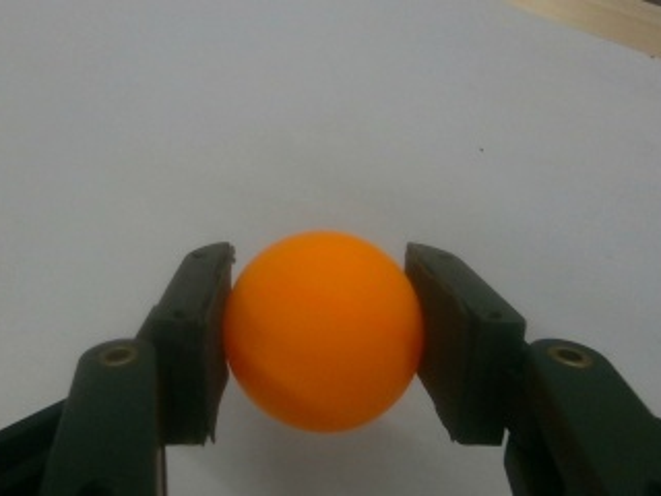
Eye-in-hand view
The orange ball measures 3.6 cm across.
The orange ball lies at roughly 7.6 cm from the camera.
